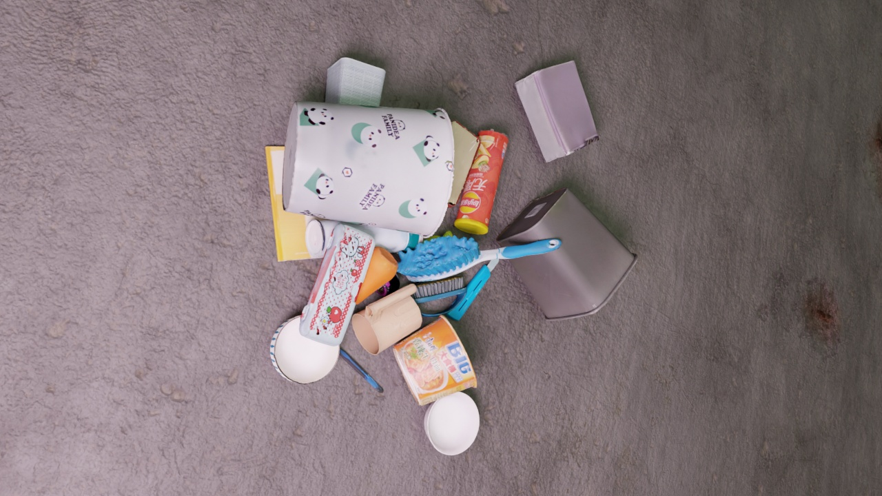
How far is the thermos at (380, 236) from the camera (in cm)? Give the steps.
Opposite edges: (305, 238), (422, 238)
Physical span parallel to the image plane: about 21.7 cm
Apparent span = 422 - 305 = 117 px
Focal length: about 630 px
Distance = focal length * physical span / apparent span = 630 * 21.7 / 117 = 116.8 cm
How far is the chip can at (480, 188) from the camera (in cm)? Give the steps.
Opposite edges: (492, 129), (469, 233)
Physical span parallel to the image plane: about 22.2 cm
Apparent span = sqrt((492 - 469)^2 + (233 - 129)^2) = 107 px
Distance = focal length * physical span / apparent span = 630 * 22.2 / 107 = 130.7 cm
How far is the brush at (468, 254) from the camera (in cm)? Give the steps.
Opposite edges: (403, 275), (556, 238)
Physical span parallel to the image plane: about 30.1 cm
Apparent span = sqrt((556 - 403)^2 + (275 - 238)^2) = 157 px
Distance = focal length * physical span / apparent span = 630 * 30.1 / 157 = 120.8 cm
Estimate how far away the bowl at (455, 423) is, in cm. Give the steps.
Opposite edges: (452, 393), (452, 455)
Physical span parallel to the image plane: about 12.1 cm
Apparent span = 455 - 393 = 62 px
Distance = focal length * physical span / apparent span = 630 * 12.1 / 62 = 123.0 cm
